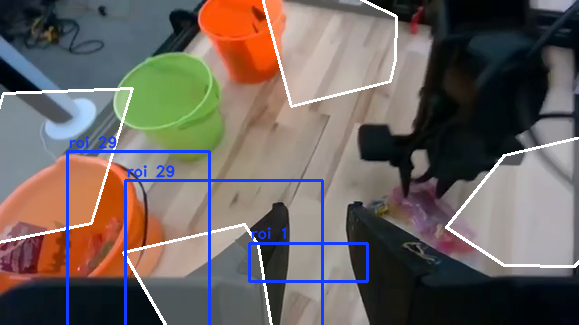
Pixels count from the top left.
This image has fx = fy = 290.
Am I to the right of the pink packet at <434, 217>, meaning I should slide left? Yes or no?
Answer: No.
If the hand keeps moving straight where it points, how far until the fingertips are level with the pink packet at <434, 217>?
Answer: ~26.0 cm.
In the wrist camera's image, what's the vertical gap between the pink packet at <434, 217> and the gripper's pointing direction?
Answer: Down: 15.0 cm.
